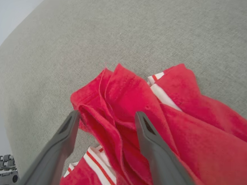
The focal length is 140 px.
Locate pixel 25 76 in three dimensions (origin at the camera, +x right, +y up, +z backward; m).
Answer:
(-0.209, 0.033, -0.277)

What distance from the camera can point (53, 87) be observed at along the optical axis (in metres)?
0.236

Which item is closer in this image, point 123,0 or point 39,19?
point 123,0

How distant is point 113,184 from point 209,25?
232 millimetres

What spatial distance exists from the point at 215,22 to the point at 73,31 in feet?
0.801

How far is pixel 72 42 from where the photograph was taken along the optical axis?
0.269 meters

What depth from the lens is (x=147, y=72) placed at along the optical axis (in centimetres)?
19.6

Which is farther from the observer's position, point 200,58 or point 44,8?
point 44,8

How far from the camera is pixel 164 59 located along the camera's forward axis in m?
0.198

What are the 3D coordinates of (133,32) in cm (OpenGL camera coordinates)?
(1.6, 9.8, -23.4)

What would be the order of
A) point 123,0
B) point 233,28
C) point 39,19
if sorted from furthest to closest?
point 39,19 > point 123,0 > point 233,28

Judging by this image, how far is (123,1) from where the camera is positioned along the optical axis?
0.918ft

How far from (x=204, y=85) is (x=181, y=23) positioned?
10.5 cm

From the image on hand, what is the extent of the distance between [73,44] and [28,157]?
0.211 meters

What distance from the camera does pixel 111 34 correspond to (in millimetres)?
246

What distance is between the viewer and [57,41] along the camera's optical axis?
287 millimetres

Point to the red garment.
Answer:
[163,119]

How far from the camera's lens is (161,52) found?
0.203 m
